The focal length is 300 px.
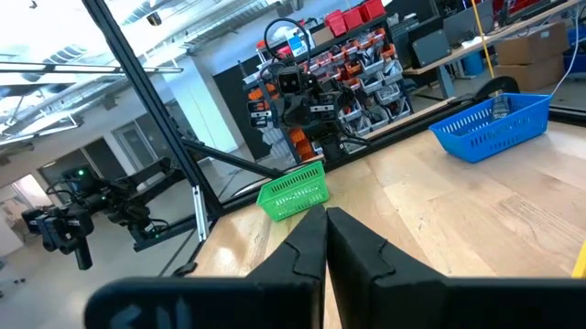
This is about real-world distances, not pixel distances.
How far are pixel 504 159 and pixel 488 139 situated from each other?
1.51 inches

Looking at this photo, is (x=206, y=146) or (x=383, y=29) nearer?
(x=206, y=146)

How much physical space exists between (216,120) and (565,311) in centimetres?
499.3

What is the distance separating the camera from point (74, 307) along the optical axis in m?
2.413

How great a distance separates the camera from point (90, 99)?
4280 millimetres

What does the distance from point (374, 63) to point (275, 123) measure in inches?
72.47

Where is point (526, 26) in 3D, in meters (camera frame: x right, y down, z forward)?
(1.613, -0.984, 2.049)

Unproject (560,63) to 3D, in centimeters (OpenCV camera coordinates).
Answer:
(247.1, -97.4, 274.2)

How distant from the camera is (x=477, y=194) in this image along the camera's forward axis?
40.9 centimetres

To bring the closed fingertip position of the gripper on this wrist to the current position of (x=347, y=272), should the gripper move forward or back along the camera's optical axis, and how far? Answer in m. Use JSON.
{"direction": "back", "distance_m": 0.034}

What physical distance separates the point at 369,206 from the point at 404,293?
0.478 metres

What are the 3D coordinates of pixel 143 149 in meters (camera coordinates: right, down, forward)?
(-2.345, -0.284, 4.557)

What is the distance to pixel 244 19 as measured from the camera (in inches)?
175.98

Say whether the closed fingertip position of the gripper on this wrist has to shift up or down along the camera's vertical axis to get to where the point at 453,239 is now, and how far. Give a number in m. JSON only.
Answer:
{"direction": "down", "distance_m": 0.068}

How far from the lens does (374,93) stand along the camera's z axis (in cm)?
230.6

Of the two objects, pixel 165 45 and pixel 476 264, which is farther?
pixel 165 45

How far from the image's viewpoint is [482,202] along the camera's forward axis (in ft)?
1.273

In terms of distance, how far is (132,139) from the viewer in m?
4.495

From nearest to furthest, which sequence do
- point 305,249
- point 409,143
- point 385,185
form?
1. point 305,249
2. point 385,185
3. point 409,143

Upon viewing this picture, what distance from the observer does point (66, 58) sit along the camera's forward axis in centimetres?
355.0

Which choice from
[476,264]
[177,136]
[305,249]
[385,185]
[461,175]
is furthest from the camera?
[177,136]

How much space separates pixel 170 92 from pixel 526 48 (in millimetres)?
4592

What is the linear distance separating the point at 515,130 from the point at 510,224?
20.8 cm

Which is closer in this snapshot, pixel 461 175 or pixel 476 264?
pixel 476 264

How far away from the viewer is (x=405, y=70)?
2.210m

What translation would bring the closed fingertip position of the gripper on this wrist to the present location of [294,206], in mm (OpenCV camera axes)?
(-13, 60, 501)

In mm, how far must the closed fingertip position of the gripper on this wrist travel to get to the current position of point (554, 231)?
319
